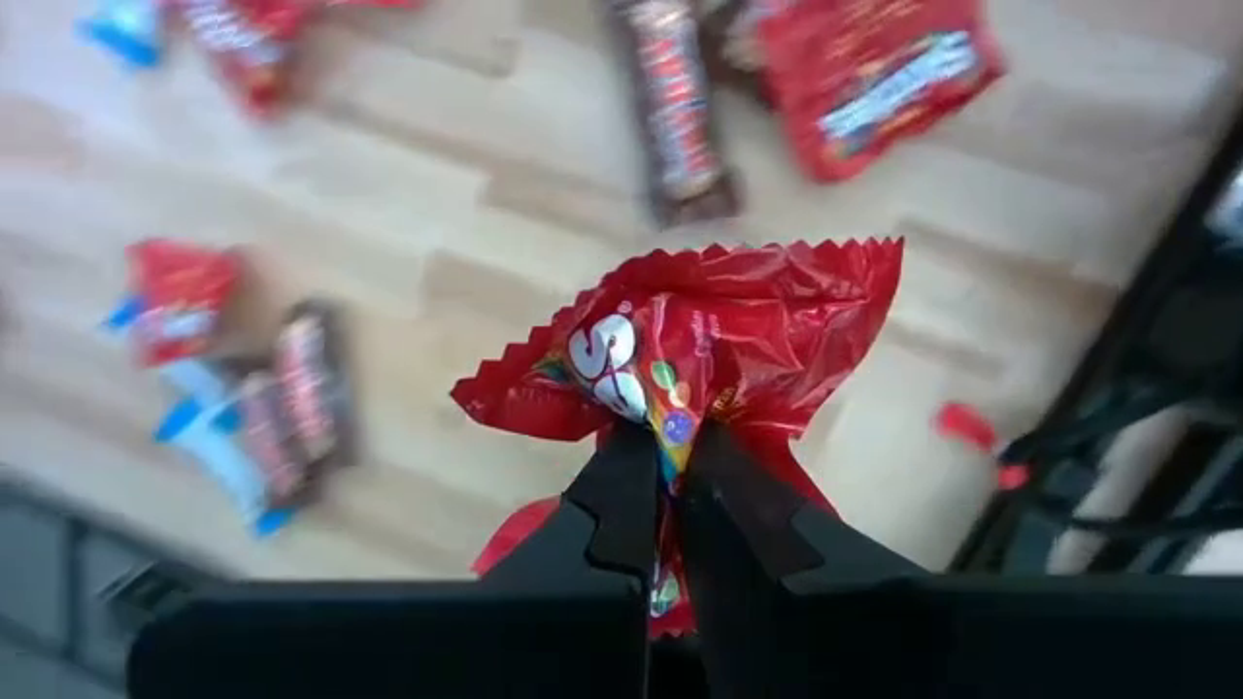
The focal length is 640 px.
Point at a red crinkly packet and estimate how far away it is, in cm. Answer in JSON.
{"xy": [719, 332], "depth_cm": 9.8}
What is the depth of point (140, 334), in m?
0.36
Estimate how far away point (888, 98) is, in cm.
24.6
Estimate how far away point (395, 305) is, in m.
0.34
